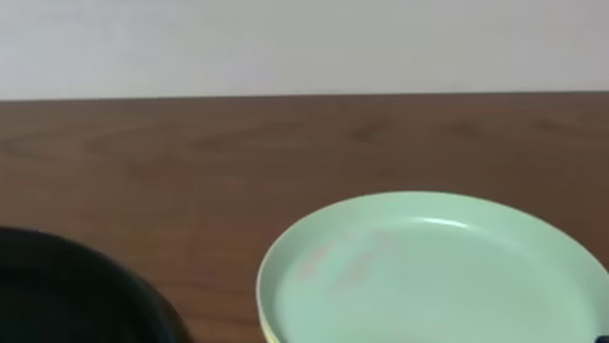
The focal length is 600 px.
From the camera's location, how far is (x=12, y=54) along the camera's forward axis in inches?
24.20

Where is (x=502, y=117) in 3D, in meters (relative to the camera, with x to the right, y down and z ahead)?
(0.180, -0.049, 0.561)

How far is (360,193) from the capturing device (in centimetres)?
45.8

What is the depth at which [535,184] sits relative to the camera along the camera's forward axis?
0.462 m

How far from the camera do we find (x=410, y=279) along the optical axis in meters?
0.360

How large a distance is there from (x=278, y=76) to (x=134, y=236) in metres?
0.261

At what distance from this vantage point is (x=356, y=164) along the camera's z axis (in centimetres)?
49.8

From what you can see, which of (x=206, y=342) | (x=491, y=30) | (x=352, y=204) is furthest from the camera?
(x=491, y=30)

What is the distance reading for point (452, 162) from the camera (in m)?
0.496

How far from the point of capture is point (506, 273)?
36.0 centimetres

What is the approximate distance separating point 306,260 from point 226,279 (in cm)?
5.3

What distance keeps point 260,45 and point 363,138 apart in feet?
0.492

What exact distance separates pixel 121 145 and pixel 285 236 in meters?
0.244

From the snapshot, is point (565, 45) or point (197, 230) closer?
point (197, 230)

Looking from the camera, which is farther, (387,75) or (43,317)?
(387,75)

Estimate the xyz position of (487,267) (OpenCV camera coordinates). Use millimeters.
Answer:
(109, 58, 364)

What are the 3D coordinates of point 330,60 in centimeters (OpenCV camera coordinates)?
(2.5, -11.1, 60.5)

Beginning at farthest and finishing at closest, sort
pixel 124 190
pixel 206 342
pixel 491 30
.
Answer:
pixel 491 30, pixel 124 190, pixel 206 342

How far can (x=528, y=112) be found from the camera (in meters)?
0.571

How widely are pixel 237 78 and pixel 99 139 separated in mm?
155

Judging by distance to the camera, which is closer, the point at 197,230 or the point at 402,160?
the point at 197,230

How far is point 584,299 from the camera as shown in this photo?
1.068 ft

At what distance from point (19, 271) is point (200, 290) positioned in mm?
119
